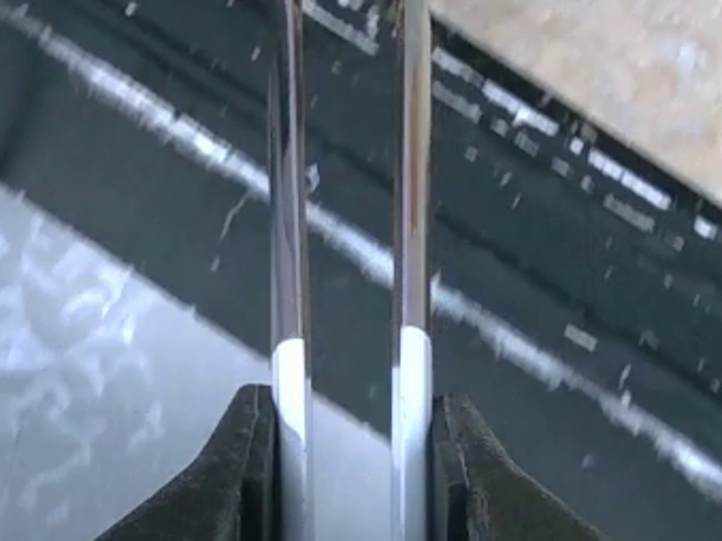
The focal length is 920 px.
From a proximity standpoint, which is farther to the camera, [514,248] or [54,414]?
[54,414]

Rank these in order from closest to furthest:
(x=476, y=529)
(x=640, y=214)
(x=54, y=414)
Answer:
(x=476, y=529) < (x=640, y=214) < (x=54, y=414)

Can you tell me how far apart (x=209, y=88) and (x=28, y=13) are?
6.1 cm

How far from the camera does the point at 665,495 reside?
0.28 m

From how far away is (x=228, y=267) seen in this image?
0.956 ft

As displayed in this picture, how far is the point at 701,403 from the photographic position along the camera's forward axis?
0.28 meters

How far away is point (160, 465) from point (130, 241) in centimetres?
7.5

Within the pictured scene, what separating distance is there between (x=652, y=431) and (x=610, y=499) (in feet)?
0.08

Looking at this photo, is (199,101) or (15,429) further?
(15,429)

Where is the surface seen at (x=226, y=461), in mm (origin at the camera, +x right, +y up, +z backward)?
(-16, -23, -111)

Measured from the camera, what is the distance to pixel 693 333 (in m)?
0.28

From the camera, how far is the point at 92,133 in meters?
0.29

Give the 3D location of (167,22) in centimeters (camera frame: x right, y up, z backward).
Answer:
(-5.9, 7.6, -28.6)

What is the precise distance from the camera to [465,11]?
27.9cm

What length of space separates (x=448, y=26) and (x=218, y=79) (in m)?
0.07

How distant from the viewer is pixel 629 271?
0.28m

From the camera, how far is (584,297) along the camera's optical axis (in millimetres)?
283

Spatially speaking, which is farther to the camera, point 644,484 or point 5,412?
point 5,412

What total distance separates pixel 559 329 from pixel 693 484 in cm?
6.4

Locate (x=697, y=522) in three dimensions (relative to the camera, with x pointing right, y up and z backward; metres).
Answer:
(0.105, -0.079, -0.283)

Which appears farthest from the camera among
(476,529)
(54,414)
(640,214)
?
(54,414)

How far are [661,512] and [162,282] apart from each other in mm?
173

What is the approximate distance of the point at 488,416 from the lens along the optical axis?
0.29 metres
